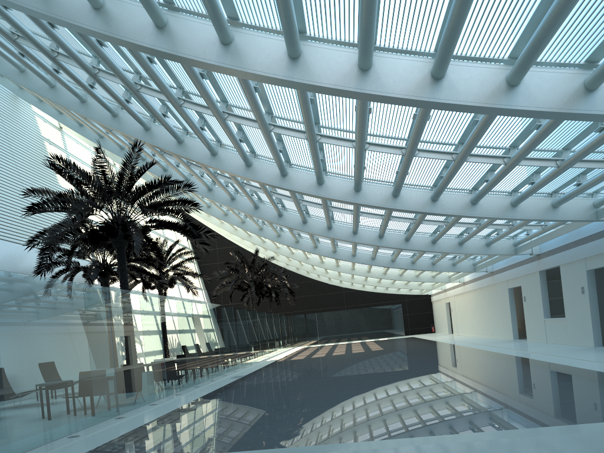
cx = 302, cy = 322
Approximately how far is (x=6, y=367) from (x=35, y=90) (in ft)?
32.3

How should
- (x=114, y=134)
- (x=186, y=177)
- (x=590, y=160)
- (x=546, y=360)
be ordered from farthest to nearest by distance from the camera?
(x=186, y=177), (x=114, y=134), (x=546, y=360), (x=590, y=160)

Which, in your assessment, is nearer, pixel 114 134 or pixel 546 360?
pixel 546 360

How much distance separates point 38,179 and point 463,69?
829 inches

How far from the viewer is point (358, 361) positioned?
19371 mm

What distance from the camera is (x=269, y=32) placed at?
23.1 ft

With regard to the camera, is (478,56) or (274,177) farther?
(274,177)

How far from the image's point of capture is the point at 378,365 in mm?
16862

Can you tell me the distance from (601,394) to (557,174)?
14.9 ft

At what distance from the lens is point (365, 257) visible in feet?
81.9

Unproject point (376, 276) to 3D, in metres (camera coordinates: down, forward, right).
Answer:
(-2.72, 30.94, 4.45)

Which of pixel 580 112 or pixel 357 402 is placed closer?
pixel 580 112

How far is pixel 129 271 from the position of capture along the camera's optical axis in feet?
70.1

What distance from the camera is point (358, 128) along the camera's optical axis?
348 inches

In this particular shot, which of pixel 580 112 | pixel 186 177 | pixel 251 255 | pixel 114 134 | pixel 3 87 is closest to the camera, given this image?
pixel 580 112

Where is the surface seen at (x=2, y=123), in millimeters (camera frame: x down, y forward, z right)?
(-8168, 21148, -12310)

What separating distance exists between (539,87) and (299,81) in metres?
3.08

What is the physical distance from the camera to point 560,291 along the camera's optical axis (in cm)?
2007

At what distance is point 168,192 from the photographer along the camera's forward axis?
13881 millimetres

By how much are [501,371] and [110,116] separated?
11.8 m

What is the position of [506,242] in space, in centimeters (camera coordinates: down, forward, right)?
(-287, 1846, 736)

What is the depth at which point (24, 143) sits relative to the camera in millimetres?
22316

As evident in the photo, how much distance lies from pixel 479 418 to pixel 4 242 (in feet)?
59.4
